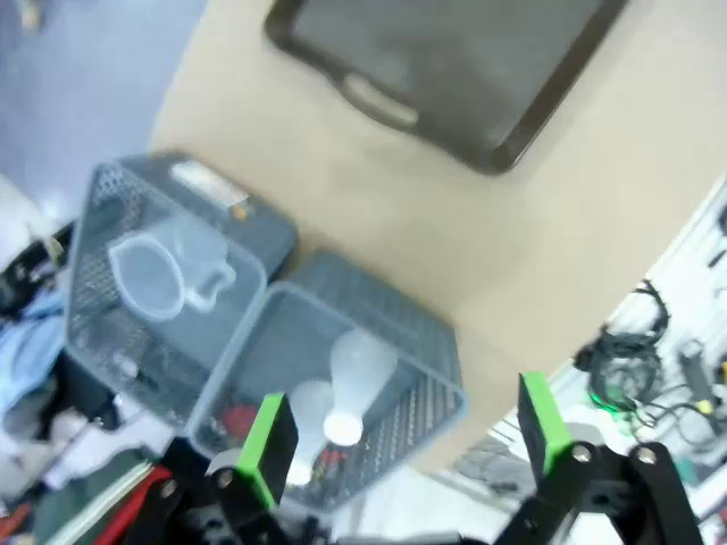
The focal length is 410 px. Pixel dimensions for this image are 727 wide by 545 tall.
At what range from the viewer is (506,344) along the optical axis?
48.8 centimetres

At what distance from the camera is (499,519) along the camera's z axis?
5.672 feet

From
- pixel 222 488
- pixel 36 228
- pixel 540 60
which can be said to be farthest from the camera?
pixel 36 228

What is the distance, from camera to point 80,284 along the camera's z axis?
0.43m

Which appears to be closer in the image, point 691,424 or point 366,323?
point 366,323

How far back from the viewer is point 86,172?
1.51 metres

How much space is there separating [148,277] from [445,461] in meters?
0.50

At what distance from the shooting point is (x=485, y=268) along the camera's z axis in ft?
1.48

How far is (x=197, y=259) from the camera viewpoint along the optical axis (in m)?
0.41

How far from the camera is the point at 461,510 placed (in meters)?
1.70

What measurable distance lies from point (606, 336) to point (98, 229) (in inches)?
28.71

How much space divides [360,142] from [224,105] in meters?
0.16

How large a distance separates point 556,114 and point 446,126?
0.12 metres

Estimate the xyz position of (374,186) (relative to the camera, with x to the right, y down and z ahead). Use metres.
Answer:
(0.009, -0.099, 0.433)

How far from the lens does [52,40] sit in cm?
124.8

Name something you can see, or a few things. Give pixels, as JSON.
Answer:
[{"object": "grey basket", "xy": [435, 394]}]

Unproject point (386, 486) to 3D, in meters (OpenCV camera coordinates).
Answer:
(0.094, 0.943, 1.716)

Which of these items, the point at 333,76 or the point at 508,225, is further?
the point at 508,225
